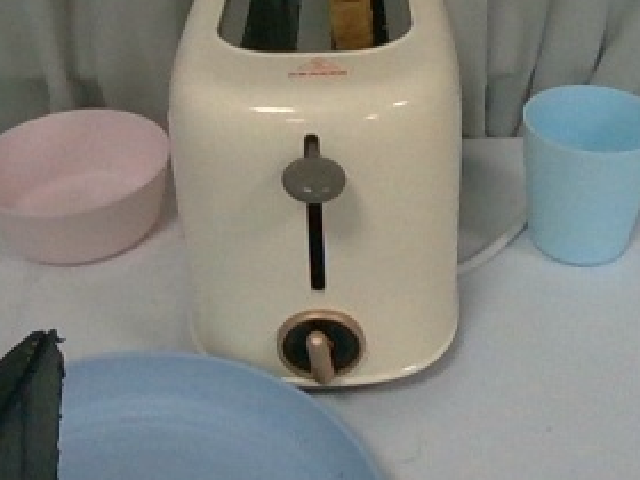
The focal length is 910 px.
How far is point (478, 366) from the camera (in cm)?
45.2
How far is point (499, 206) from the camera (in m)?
0.56
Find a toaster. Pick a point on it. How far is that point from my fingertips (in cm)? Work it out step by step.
Where the fingertips would meet: pixel (394, 336), depth ≈ 10.0 cm
Toaster: pixel (314, 154), depth ≈ 36.2 cm
Ahead = object depth − fingertip depth = 36.2 − 10.0 = 26.2 cm
Right of the fingertips ≈ -1.1 cm
Down from the fingertips ≈ -1.4 cm
Distance = √(ahead² + right² + down²) = √(26.2² + (-1.1)² + (-1.4)²) = 26.3 cm
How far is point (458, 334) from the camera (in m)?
0.47
